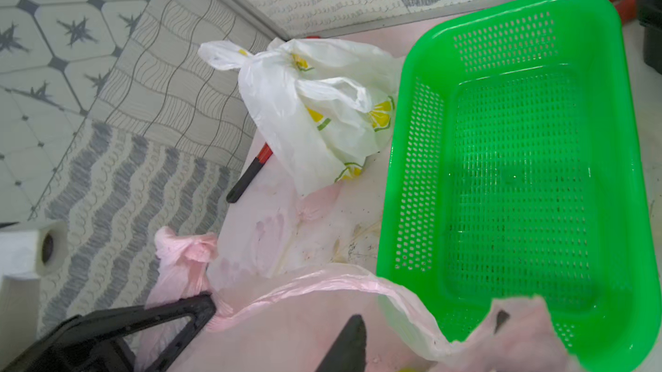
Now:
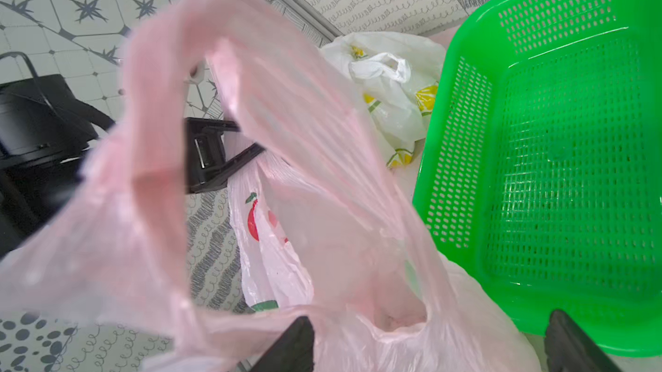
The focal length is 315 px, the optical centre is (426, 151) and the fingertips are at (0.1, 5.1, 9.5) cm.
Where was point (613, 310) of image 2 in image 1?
[560, 325]
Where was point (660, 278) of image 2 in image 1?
[594, 294]
